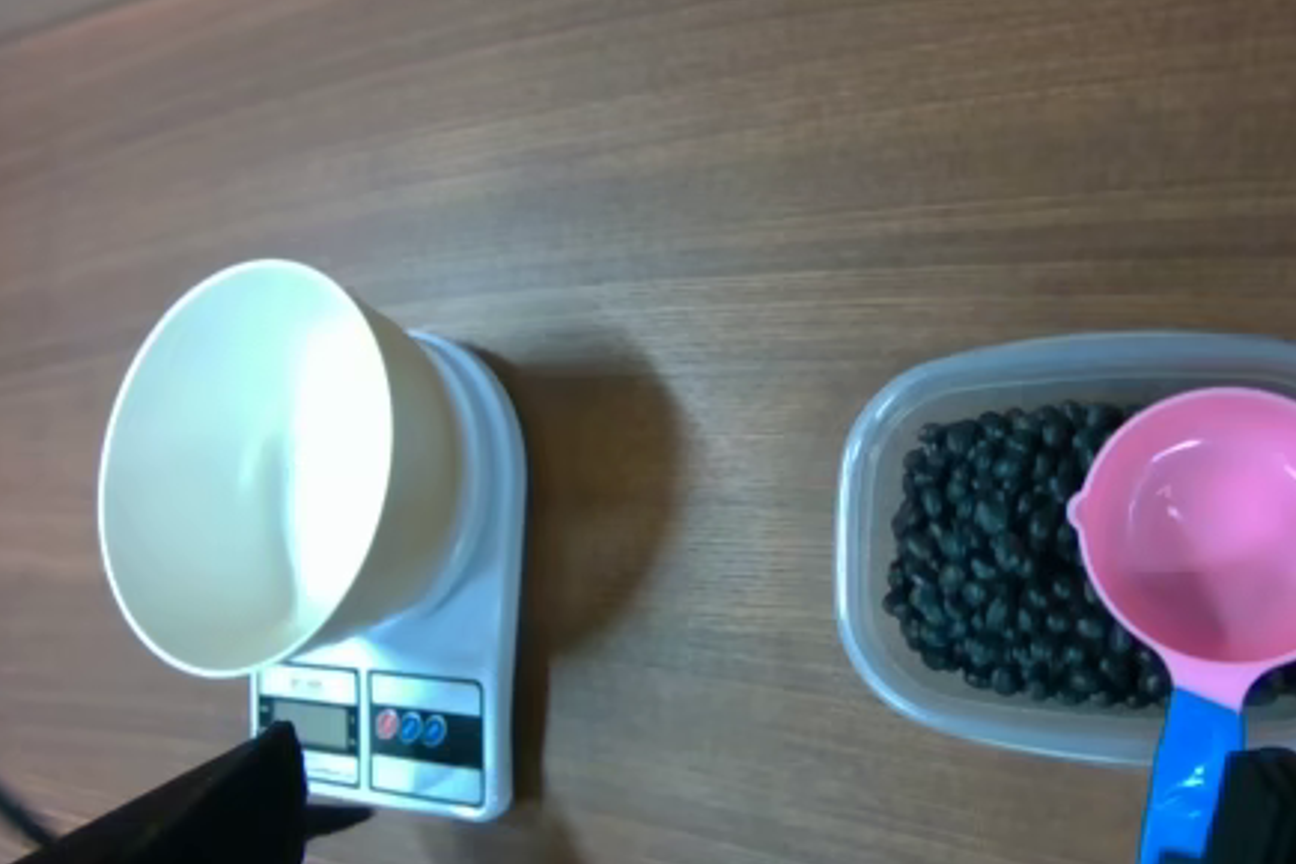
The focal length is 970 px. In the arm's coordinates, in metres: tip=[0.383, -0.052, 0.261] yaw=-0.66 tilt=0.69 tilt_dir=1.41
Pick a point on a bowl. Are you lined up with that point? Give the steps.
Bowl: at (1124, 367)
Where the gripper would land if lowered straight down: (1036, 663)
Gap right in the picture ≈ 0.030 m
Gap up in the picture ≈ 0.087 m
Picture right, in the arm's axes = (cos(yaw), sin(yaw)) = (cos(-0.66), sin(-0.66)) = (0.790, -0.613)
Picture up, in the arm's axes = (-sin(yaw), cos(yaw)) = (0.613, 0.790)
Move = gap right · picture right + gap up · picture up = 0.030 · (0.790, -0.613) + 0.087 · (0.613, 0.790) = (0.077, 0.050) m
New position = tip + move = (0.383, -0.052) + (0.077, 0.050) = (0.460, -0.002) m
Distance to move = √(0.077² + 0.050²) = 0.092 m
Lined up (within 0.02 m)? 0.092 ≥ 0.02, so no
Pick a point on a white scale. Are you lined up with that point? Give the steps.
White scale: at (388, 698)
Where the gripper would land if lowered straight down: (1036, 663)
Gap right in the picture ≈ -0.291 m
Gap up in the picture ≈ -0.027 m
Picture right, in the arm's axes = (cos(yaw), sin(yaw)) = (cos(-0.66), sin(-0.66)) = (0.790, -0.613)
Picture up, in the arm's axes = (-sin(yaw), cos(yaw)) = (0.613, 0.790)
Move = gap right · picture right + gap up · picture up = -0.291 · (0.790, -0.613) + (-0.027) · (0.613, 0.790) = (-0.246, 0.157) m
New position = tip + move = (0.383, -0.052) + (-0.246, 0.157) = (0.137, 0.105) m
Distance to move = √((-0.246)² + 0.157²) = 0.292 m
Lined up (within 0.02 m)? 0.292 ≥ 0.02, so no
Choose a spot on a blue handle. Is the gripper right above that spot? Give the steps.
Blue handle: at (1205, 737)
Where the gripper would land if lowered straight down: (1036, 663)
Gap right in the picture ≈ 0.045 m
Gap up in the picture ≈ -0.016 m
Picture right, in the arm's axes = (cos(yaw), sin(yaw)) = (cos(-0.66), sin(-0.66)) = (0.790, -0.613)
Picture up, in the arm's axes = (-sin(yaw), cos(yaw)) = (0.613, 0.790)
Move = gap right · picture right + gap up · picture up = 0.045 · (0.790, -0.613) + (-0.016) · (0.613, 0.790) = (0.026, -0.040) m
New position = tip + move = (0.383, -0.052) + (0.026, -0.040) = (0.409, -0.092) m
Distance to move = √(0.026² + (-0.040)²) = 0.048 m
Lined up (within 0.02 m)? 0.048 ≥ 0.02, so no
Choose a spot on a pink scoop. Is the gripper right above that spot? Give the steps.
Pink scoop: at (1231, 504)
Where the gripper would land if lowered straight down: (1036, 663)
Gap right in the picture ≈ 0.056 m
Gap up in the picture ≈ 0.046 m
Picture right, in the arm's axes = (cos(yaw), sin(yaw)) = (cos(-0.66), sin(-0.66)) = (0.790, -0.613)
Picture up, in the arm's axes = (-sin(yaw), cos(yaw)) = (0.613, 0.790)
Move = gap right · picture right + gap up · picture up = 0.056 · (0.790, -0.613) + 0.046 · (0.613, 0.790) = (0.072, 0.002) m
New position = tip + move = (0.383, -0.052) + (0.072, 0.002) = (0.455, -0.050) m
Distance to move = √(0.072² + 0.002²) = 0.072 m
Lined up (within 0.02 m)? 0.072 ≥ 0.02, so no
